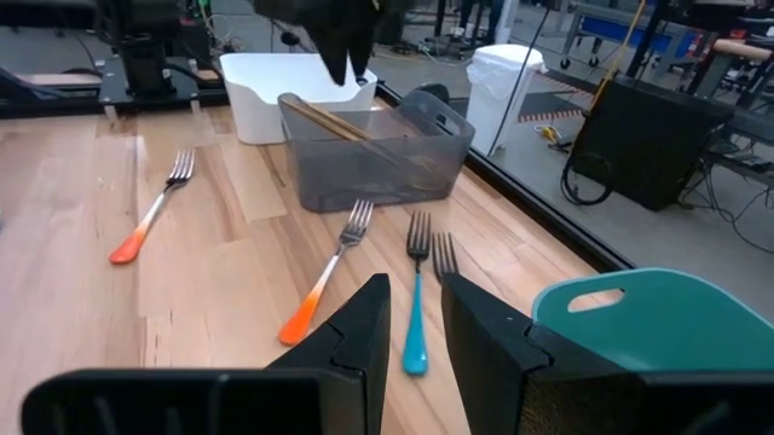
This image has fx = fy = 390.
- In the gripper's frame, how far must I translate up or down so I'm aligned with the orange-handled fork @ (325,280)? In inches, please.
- Down: 4.2 inches
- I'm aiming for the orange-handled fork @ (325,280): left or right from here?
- Left
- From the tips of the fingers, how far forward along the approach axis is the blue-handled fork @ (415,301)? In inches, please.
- 7.1 inches
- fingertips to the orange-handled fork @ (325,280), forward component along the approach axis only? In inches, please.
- 7.6 inches
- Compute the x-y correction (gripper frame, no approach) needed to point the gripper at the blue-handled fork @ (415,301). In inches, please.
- Right: 0.6 inches, down: 4.7 inches
